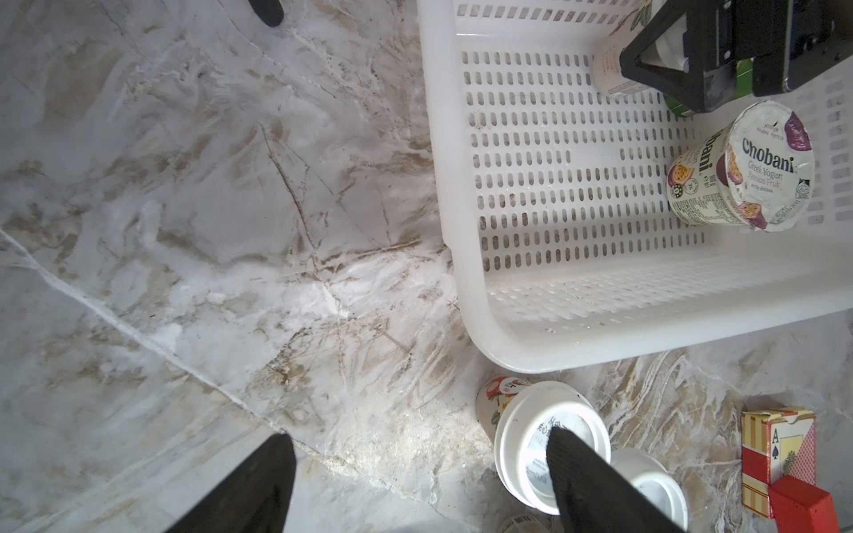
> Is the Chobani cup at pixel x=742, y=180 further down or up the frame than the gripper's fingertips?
Up.
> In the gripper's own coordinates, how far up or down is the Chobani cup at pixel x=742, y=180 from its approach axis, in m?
0.047 meters up.
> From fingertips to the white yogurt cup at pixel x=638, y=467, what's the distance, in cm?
Approximately 17.7 centimeters.
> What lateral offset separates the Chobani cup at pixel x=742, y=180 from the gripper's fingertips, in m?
0.237 meters to the right.
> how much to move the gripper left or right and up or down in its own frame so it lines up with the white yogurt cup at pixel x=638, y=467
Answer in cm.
13.6 centimeters to the right / 9.8 centimeters down.
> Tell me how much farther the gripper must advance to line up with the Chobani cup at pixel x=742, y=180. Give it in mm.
Approximately 165 millimeters.
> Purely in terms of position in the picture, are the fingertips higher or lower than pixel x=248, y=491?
Higher.
